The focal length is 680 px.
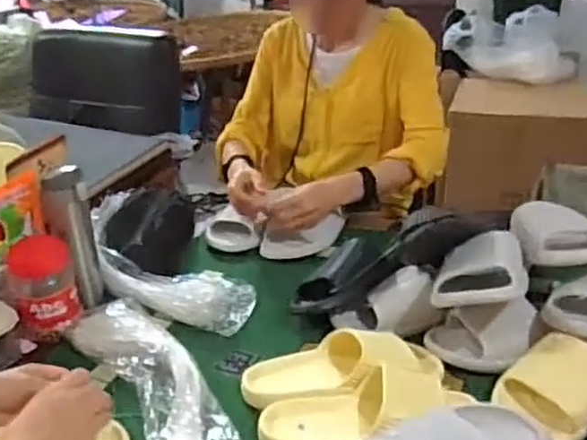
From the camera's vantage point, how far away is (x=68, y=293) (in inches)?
37.00

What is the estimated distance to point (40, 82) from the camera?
1750mm

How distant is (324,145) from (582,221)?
0.555 metres

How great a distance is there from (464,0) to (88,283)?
5.857 ft

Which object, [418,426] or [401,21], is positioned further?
[401,21]

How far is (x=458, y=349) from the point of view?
849 mm

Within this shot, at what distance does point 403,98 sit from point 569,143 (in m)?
0.747

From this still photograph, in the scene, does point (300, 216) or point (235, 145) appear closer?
point (300, 216)

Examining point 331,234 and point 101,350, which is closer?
point 101,350

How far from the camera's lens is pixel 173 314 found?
0.977 m

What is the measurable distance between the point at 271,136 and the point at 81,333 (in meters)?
0.622

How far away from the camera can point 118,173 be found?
121.2 centimetres

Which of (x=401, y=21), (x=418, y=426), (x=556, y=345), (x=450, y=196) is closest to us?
(x=418, y=426)

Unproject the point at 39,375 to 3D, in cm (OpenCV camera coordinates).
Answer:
(-28.3, 17.3, 72.9)

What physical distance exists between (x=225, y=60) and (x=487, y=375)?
2209 mm

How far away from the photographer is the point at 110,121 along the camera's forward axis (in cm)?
168.0

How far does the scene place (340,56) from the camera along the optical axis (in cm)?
129.0

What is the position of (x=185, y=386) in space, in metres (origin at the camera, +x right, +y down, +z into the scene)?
(-0.131, 0.202, 0.808)

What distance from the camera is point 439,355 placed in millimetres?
853

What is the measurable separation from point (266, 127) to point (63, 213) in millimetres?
518

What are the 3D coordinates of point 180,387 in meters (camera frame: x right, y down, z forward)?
(-0.137, 0.203, 0.808)

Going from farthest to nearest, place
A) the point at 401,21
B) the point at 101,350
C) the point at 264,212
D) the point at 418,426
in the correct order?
the point at 401,21, the point at 264,212, the point at 101,350, the point at 418,426

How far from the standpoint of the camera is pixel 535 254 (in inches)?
34.34
